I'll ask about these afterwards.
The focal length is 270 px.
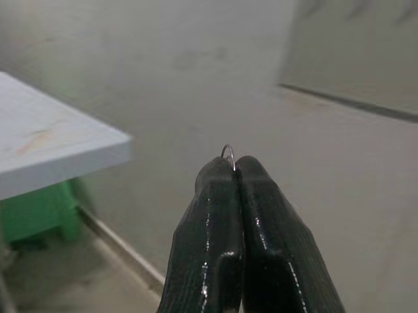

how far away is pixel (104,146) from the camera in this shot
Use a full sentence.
Seen from the camera, pixel (104,146) lies at a depth of 44.4 cm.

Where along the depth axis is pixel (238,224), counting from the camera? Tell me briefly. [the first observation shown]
The depth of pixel (238,224) is 6.4 cm.

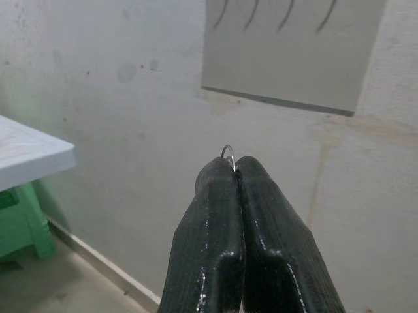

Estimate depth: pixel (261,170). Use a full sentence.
The distance from the camera to pixel (261,170) comes out to 8.5 cm.

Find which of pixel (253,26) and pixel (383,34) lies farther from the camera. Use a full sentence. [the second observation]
Looking at pixel (253,26) and pixel (383,34), the one further back is pixel (253,26).

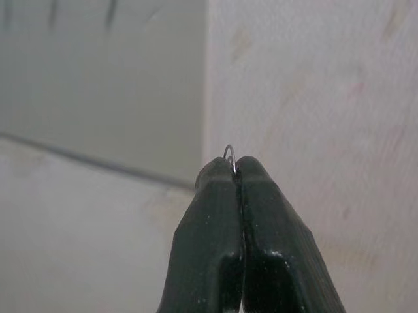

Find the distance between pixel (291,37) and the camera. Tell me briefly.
Pixel (291,37) lies at roughly 15.3 cm from the camera.

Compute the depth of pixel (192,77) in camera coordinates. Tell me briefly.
Pixel (192,77) lies at roughly 18.7 cm from the camera.

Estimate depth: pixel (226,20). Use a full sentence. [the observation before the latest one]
From where the picture was taken, pixel (226,20) is about 48.6 cm away.

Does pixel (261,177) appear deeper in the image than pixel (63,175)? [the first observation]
Nope

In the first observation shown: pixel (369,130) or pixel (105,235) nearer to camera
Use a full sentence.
In the depth comparison of pixel (369,130) and pixel (105,235), the closer one is pixel (369,130).

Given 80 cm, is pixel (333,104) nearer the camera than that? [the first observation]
Yep

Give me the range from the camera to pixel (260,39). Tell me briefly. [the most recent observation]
The z-distance from the camera to pixel (260,39) is 16.0 cm.

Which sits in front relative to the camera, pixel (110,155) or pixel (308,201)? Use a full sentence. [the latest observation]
Comparing how far pixel (110,155) and pixel (308,201) are from the camera, the nearer is pixel (308,201).

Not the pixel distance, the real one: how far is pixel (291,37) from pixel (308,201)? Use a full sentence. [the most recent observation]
A straight line from pixel (291,37) to pixel (308,201) would be 10.7 cm long.

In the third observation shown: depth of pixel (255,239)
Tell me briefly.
The range from the camera to pixel (255,239) is 6.0 cm.

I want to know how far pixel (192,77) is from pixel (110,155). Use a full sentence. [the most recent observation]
Measured point to point, pixel (192,77) and pixel (110,155) are 12.0 cm apart.

